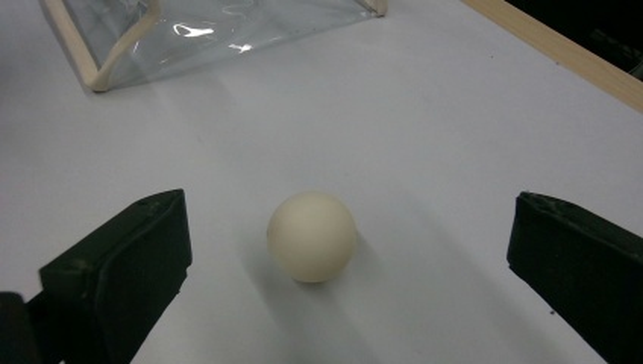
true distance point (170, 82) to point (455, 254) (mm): 209
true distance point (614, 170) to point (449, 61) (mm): 138
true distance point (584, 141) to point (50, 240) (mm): 325
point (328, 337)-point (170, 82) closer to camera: point (328, 337)
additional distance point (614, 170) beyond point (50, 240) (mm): 61
